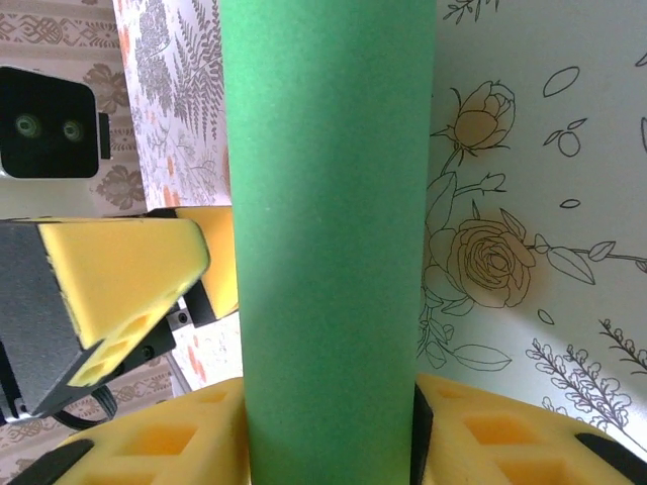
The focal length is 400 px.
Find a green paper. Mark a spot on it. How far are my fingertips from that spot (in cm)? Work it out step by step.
Where the fingertips would meet: at (331, 392), depth ≈ 9.3 cm
Green paper: at (329, 76), depth ≈ 5.4 cm
Ahead = object depth - fingertip depth = 5.4 - 9.3 = -3.9 cm
Right of the fingertips ≈ -0.1 cm
Down from the fingertips ≈ -5.8 cm
Total distance = √(ahead² + right² + down²) = √((-3.9)² + (-0.1)² + (-5.8)²) = 7.0 cm
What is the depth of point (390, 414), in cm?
6.9
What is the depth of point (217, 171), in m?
0.285
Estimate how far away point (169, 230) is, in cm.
11.1
